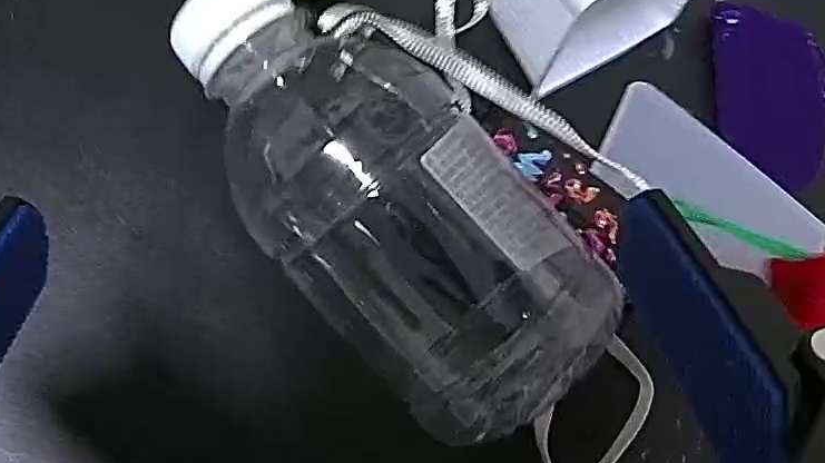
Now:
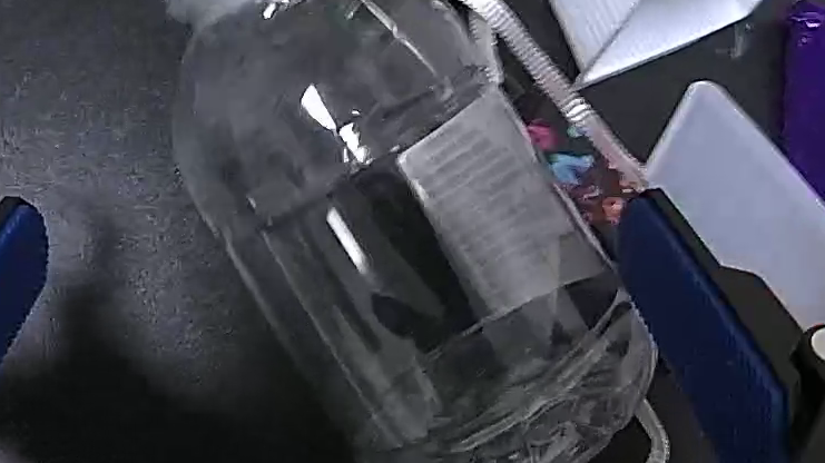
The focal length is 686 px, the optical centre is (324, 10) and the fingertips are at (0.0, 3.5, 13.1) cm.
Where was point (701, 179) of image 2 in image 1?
[648, 159]
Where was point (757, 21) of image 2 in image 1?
[683, 24]
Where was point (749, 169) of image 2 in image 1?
[689, 147]
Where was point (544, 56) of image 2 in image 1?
[502, 79]
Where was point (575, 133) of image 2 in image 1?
[533, 134]
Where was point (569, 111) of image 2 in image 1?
[527, 119]
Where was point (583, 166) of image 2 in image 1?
[543, 159]
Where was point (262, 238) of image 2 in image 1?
[311, 255]
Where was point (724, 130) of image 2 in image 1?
[662, 118]
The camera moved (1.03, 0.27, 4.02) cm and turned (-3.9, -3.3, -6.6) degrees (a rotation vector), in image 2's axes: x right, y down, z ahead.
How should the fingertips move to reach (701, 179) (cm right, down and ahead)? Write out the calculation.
In image 1: (648, 159)
Lens distortion: too large to triangulate
Estimated depth ≈ 16.2 cm
Right of the camera ≈ 10.3 cm
Down from the camera ≈ 4.6 cm
Offset = (right, down, depth) − fingertips = (10.3, 4.6, 16.2) − (0.0, 3.5, 13.1) = (10.3, 1.1, 3.1) cm
Would the fingertips close on that exact spot? no
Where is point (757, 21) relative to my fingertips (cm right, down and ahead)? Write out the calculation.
In image 1: (683, 24)
Lens distortion: too large to triangulate
Estimated depth ≈ 20.0 cm
Right of the camera ≈ 14.7 cm
Down from the camera ≈ 0.4 cm
Offset = (right, down, depth) − fingertips = (14.7, 0.4, 20.0) − (0.0, 3.5, 13.1) = (14.7, -3.1, 6.9) cm
Would the fingertips close on that exact spot? no
